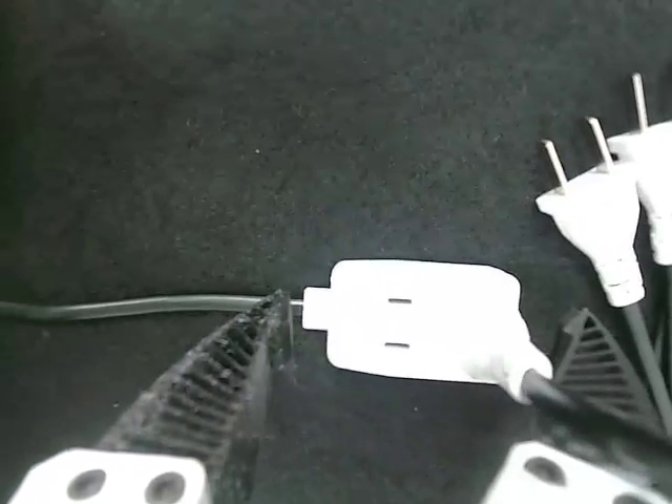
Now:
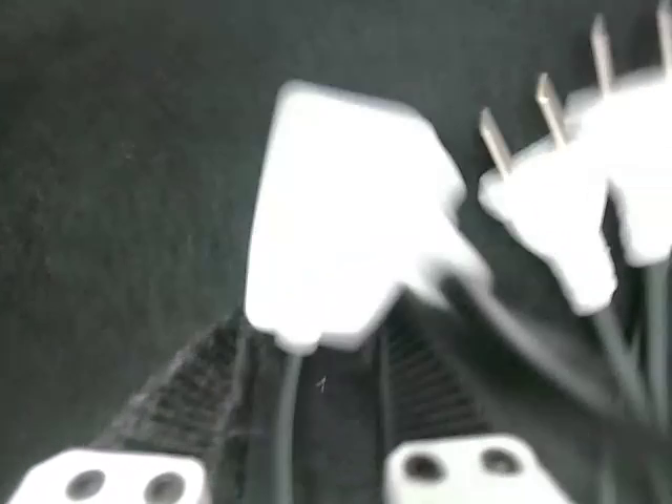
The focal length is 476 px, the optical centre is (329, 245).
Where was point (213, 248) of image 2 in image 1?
[316, 232]
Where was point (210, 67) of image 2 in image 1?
[334, 86]
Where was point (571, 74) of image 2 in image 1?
[613, 105]
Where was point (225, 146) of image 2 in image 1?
[337, 148]
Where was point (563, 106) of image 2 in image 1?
[606, 130]
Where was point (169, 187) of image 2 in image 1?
[287, 179]
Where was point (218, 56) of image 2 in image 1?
[342, 78]
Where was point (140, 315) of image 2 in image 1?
[245, 289]
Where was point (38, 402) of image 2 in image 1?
[141, 367]
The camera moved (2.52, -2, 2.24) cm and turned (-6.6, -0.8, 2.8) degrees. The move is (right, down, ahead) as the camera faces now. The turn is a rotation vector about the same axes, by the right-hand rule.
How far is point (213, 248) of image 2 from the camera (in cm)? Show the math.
In image 1: (316, 232)
Lens distortion: small
Without the rotation = (316, 232) rotated by (6.6, 0.8, -2.8) degrees = (321, 177)
Parallax in x = 321 - 213 = 108 px
Pixels from centre = 321 - 329 = -8 px
Depth = (focal length · move right - pixels from centre · move ahead) / parallax = (476 · 2.52 - (-8) · 2.24) / 108 = (1199.52 - (-17.92)) / 108 = 1217.44 / 108 = 11.3 cm
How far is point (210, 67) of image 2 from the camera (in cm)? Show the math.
In image 1: (334, 86)
Lens distortion: small
Without the rotation = (334, 86) rotated by (6.6, 0.8, -2.8) degrees = (332, 22)
Parallax in x = 332 - 210 = 122 px
Pixels from centre = 332 - 329 = 3 px
Depth = (focal length · move right - pixels from centre · move ahead) / parallax = (476 · 2.52 - 3 · 2.24) / 122 = (1199.52 - 6.72) / 122 = 1192.8 / 122 = 9.8 cm
